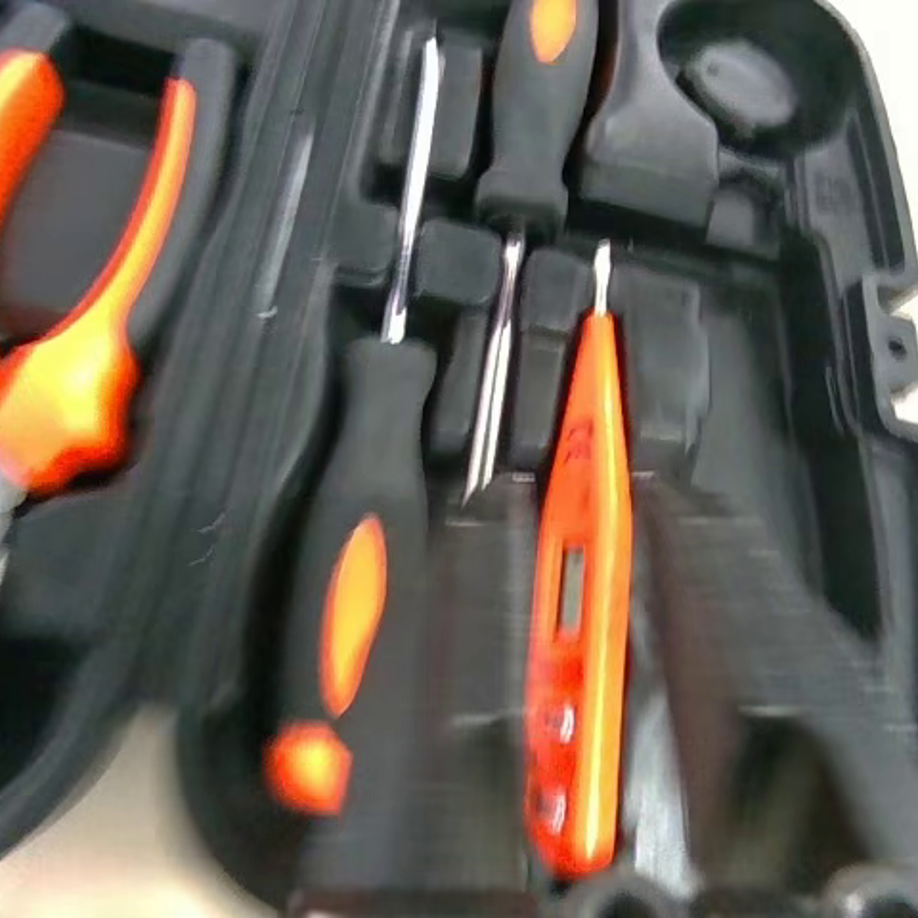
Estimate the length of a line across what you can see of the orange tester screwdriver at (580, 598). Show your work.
Real span ≈ 12.6 cm
Opposite edges: (565, 877), (600, 244)
Span in pixels = √((600 - 565)² + (877 - 244)²) = 634 px
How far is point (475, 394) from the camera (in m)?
0.150
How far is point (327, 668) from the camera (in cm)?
11.9
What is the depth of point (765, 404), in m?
0.181
